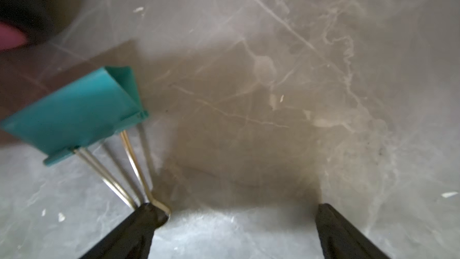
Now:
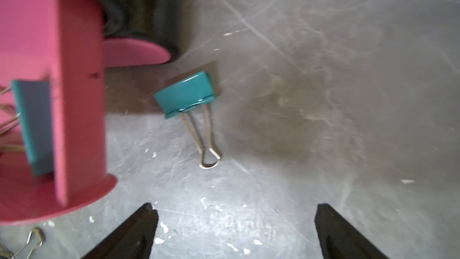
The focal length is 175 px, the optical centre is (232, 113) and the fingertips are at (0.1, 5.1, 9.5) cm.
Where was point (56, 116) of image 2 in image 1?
out of view
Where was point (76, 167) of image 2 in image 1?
out of view
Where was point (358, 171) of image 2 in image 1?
[388, 192]
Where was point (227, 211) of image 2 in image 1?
out of view
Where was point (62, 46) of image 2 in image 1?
out of view
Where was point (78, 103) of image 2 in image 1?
out of view
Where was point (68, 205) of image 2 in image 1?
out of view
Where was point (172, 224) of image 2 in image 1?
out of view
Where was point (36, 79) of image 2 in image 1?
out of view
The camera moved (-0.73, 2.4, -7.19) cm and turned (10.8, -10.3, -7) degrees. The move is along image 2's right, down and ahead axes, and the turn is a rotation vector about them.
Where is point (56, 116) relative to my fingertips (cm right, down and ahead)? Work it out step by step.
Same point in image 1: out of view, so can't triangulate
Depth by eye ≈ 7.6 cm
Right of the camera = (x − centre x) × depth / focal length = (56 − 232) × 7.6 / 175 = -7.6 cm
Down from the camera = (y − centre y) × depth / focal length = (116 − 113) × 7.6 / 175 = 0.1 cm
From the fingertips = (right, down, depth) − fingertips = (-7.6, 0.1, 7.6) − (0.1, 5.1, 9.5) = (-7.7, -5.0, -1.9) cm
Between the fingers? no
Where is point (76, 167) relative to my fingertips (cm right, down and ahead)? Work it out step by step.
Same point in image 1: out of view, so can't triangulate
Depth by eye ≈ 8.3 cm
Right of the camera ≈ -7.5 cm
Down from the camera ≈ 2.4 cm
From the fingertips = (right, down, depth) − fingertips = (-7.5, 2.4, 8.3) − (0.1, 5.1, 9.5) = (-7.6, -2.7, -1.2) cm
Between the fingers? no
